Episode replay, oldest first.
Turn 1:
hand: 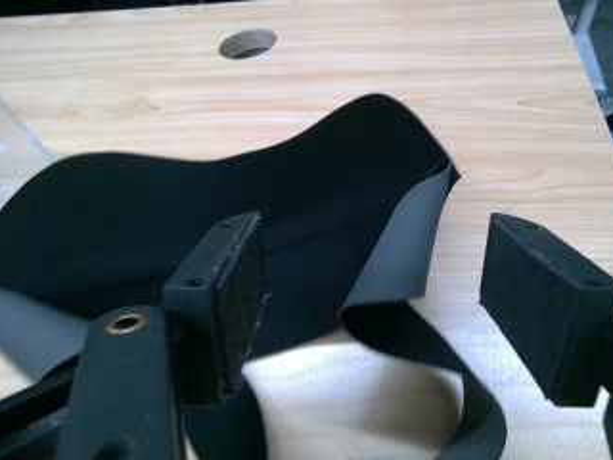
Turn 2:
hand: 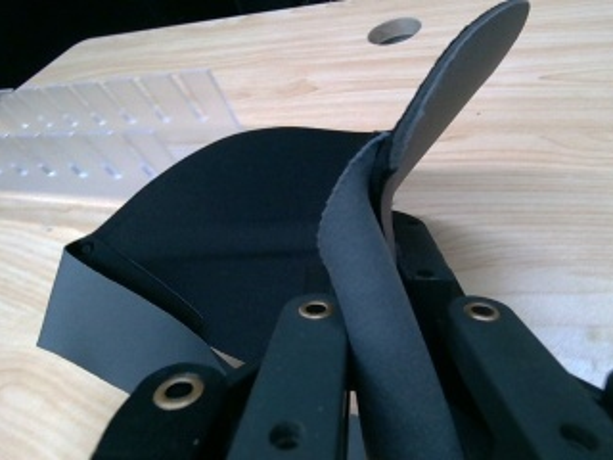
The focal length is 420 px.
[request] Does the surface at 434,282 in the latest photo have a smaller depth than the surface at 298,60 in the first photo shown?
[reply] yes
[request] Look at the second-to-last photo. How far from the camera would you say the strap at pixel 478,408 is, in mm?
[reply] about 147 millimetres
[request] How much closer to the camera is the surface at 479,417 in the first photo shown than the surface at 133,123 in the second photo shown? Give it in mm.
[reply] 212 millimetres
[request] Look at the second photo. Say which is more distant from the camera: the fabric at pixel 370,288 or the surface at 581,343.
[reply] the surface at 581,343
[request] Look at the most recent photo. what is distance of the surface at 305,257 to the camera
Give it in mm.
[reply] about 189 millimetres
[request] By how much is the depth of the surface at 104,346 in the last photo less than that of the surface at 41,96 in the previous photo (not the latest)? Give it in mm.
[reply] 177 millimetres
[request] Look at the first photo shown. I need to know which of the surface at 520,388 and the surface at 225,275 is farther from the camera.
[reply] the surface at 520,388
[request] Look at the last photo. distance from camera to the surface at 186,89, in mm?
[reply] about 305 millimetres
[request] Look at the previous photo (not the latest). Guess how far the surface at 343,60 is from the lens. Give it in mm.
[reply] about 316 millimetres
